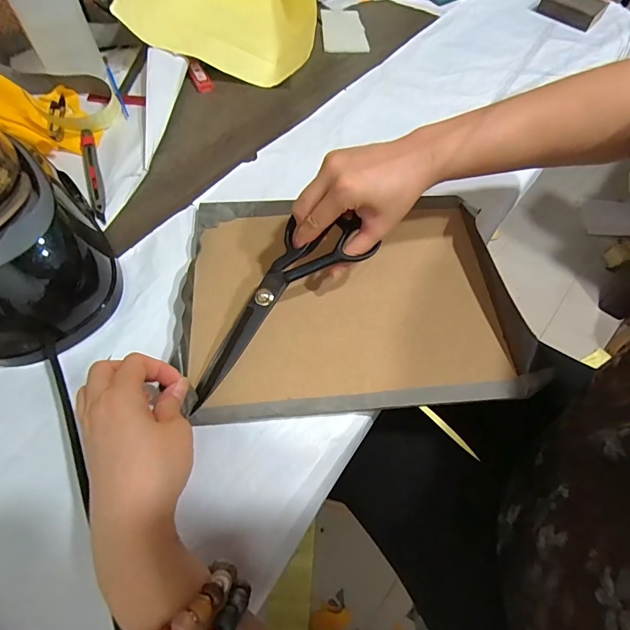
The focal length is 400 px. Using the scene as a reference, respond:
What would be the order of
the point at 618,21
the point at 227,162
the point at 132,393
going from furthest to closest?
the point at 618,21, the point at 227,162, the point at 132,393

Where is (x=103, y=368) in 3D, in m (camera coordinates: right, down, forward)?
(-0.161, 0.041, 0.303)

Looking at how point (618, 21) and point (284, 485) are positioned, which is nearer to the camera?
point (284, 485)

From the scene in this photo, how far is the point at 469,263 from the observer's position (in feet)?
1.410

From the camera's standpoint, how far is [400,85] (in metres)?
0.592

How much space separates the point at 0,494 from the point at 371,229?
376 mm

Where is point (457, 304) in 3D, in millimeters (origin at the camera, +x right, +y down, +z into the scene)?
(145, -10, 402)

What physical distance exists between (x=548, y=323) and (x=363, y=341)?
43.44 inches

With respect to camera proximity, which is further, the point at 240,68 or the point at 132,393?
the point at 240,68

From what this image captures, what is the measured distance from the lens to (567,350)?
1.207 meters

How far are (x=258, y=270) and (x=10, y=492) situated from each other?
0.283m

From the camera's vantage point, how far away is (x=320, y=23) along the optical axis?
2.222 ft

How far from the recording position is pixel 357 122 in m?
0.551

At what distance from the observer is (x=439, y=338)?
0.382 m

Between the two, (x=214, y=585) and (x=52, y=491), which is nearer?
(x=214, y=585)

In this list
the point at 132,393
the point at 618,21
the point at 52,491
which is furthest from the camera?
the point at 618,21

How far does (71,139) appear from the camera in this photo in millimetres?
508

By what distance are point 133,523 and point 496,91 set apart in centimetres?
71.1

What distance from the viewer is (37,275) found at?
362mm

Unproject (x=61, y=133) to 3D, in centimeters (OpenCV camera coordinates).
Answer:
(-32.3, -23.0, 50.4)

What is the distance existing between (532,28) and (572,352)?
2.926 feet

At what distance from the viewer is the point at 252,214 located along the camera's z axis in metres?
0.451

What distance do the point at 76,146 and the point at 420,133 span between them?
1.409 feet
